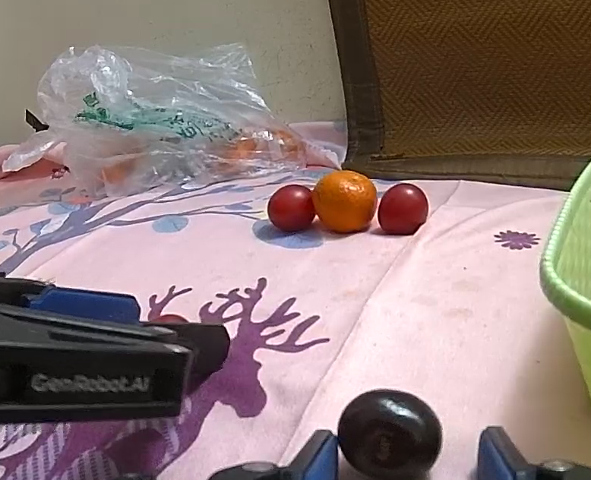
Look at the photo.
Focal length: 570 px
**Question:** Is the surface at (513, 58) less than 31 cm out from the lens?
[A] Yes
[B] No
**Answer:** [B] No

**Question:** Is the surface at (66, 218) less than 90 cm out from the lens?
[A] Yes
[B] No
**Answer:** [A] Yes

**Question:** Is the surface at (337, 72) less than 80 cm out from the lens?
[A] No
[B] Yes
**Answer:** [B] Yes

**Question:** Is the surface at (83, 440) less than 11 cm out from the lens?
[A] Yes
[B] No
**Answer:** [B] No

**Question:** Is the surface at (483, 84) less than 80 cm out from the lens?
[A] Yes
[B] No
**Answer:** [A] Yes

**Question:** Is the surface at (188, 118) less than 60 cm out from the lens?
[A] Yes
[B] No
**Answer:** [A] Yes

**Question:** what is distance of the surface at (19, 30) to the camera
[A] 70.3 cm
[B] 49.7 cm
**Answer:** [A] 70.3 cm

